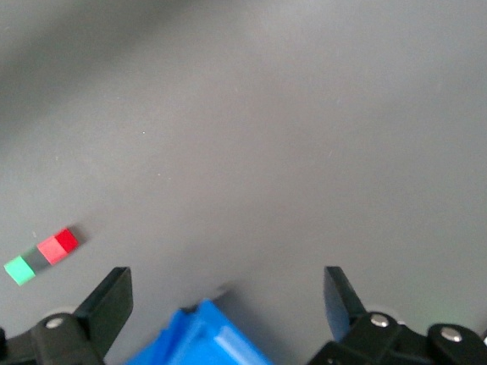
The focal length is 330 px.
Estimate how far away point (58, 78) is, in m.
0.493
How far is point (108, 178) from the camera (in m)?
0.527
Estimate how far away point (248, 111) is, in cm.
50.3
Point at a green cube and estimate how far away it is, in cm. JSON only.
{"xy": [17, 268], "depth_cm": 55.7}
